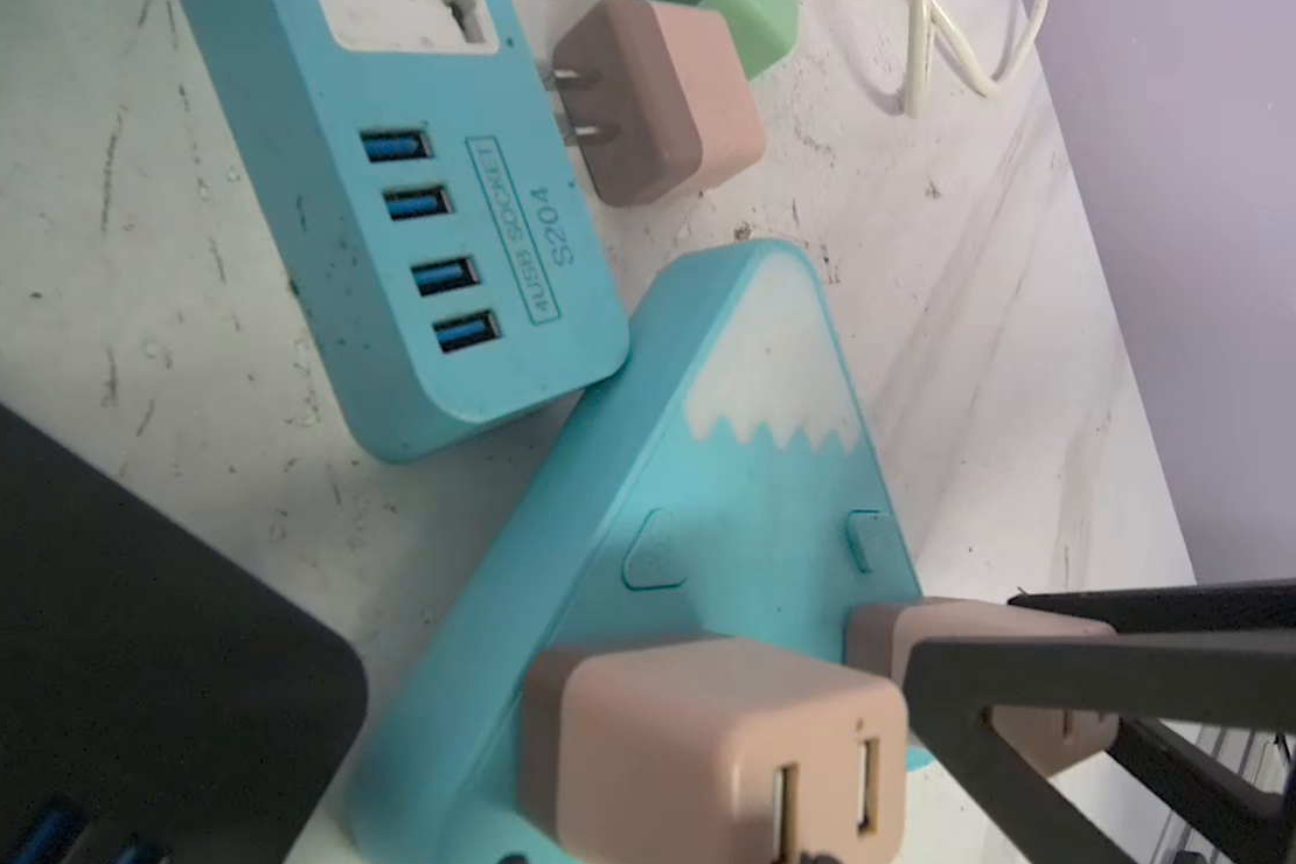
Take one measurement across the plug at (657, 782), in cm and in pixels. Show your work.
Actual size ≈ 5.7 cm
Opposite edges: (518, 775), (904, 796)
Apparent size = sqrt((904 - 518)^2 + (796 - 775)^2) = 387 px
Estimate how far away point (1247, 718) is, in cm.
10.8
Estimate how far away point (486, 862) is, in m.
0.121
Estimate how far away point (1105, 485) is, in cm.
41.2
